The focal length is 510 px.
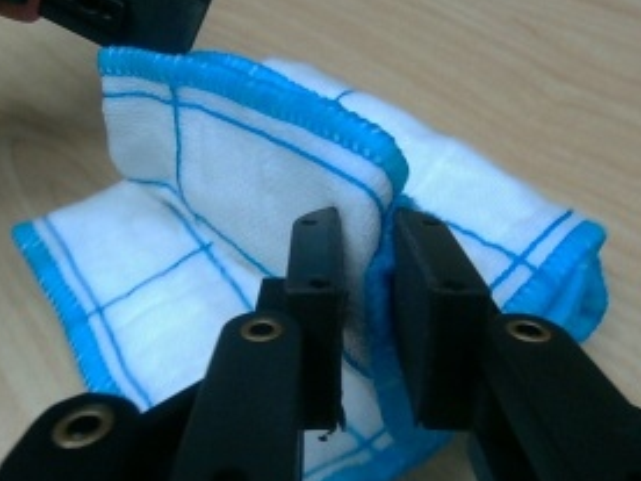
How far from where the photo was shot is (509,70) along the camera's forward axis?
232 mm

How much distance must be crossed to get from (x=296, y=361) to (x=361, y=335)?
3.3 centimetres

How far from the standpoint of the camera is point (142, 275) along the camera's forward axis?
15.6 cm

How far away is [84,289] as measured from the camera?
0.157 metres

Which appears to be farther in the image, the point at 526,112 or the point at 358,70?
the point at 358,70

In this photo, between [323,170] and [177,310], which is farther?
[177,310]

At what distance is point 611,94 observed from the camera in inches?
8.54

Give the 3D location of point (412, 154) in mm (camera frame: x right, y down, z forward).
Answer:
(28, -26, 153)

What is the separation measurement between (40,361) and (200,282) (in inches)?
2.24

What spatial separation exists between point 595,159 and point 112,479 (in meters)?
0.198

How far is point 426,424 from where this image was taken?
3.06 inches

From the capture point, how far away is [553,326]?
0.235 feet

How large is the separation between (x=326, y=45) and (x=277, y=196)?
0.167 metres

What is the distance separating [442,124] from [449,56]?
51 millimetres

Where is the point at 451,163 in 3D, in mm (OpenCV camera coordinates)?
(38, -23, 148)

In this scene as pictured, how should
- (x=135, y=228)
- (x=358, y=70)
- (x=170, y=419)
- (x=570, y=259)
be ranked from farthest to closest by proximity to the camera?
(x=358, y=70)
(x=135, y=228)
(x=570, y=259)
(x=170, y=419)

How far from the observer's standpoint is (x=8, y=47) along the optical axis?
27.2cm

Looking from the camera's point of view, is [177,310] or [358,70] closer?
[177,310]

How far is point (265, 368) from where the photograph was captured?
0.062m

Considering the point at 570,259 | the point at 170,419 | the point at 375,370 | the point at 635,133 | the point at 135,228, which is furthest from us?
the point at 635,133

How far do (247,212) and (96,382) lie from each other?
6.0cm

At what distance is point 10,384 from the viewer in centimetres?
14.8

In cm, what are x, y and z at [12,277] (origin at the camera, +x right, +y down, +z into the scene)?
(-10.7, 1.3, 17.3)
